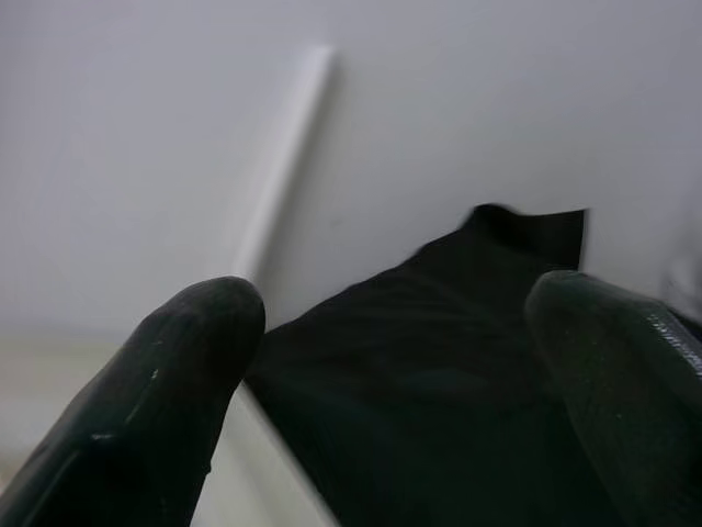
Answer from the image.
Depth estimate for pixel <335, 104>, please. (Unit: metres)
I'd say 0.468 metres.
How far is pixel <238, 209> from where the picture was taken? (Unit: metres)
The depth is 0.460 metres.
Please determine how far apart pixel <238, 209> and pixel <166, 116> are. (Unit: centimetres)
Close to 10.9 centimetres.
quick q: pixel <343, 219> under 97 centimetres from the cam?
Yes
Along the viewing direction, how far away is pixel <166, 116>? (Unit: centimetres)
Looks like 40.8 centimetres.
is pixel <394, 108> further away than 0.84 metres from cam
No
